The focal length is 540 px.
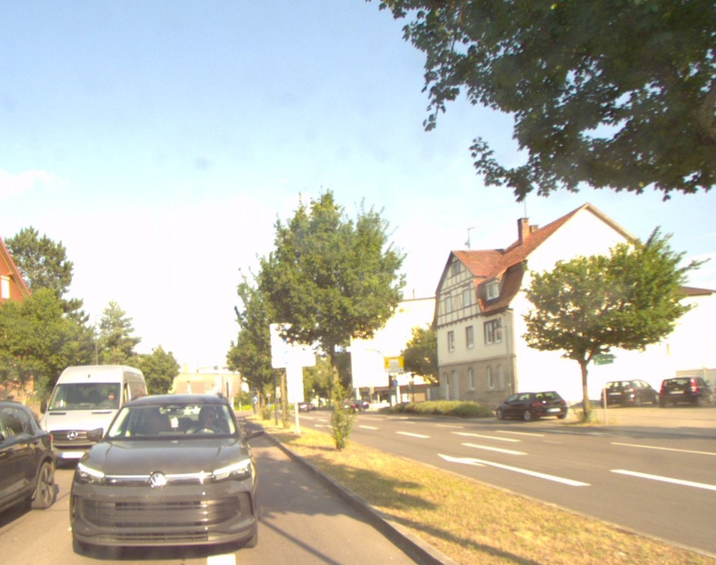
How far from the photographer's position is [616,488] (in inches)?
378

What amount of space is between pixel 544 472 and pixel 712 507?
340 cm

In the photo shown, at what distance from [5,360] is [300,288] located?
1661 cm

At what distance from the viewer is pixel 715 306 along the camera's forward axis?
82.9 meters

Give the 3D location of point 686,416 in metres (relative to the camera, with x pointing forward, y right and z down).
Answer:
(26.38, 13.36, 5.96)

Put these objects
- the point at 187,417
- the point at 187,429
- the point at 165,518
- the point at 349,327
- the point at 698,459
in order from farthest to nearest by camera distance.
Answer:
the point at 698,459
the point at 349,327
the point at 187,429
the point at 187,417
the point at 165,518

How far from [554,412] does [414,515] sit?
22.5m

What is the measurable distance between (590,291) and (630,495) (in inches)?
620

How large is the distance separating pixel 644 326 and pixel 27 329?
24.1 m

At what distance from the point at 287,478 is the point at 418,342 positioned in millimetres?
47330

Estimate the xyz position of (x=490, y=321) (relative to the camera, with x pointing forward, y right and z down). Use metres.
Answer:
(39.43, 8.23, 2.80)

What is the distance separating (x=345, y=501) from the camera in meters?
7.50

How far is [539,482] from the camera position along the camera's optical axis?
33.3 ft

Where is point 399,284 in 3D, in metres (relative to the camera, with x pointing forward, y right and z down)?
(13.87, 0.86, 0.08)

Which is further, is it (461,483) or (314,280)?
(314,280)

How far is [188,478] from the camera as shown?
4.33 meters

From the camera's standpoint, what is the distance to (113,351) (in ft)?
153

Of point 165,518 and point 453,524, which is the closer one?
point 165,518

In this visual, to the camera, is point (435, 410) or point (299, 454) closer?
point (299, 454)

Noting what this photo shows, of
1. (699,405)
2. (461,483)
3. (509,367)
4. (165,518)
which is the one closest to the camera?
(165,518)

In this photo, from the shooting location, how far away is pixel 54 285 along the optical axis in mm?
40210

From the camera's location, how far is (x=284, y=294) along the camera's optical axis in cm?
1278

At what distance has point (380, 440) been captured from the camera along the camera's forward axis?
1898cm
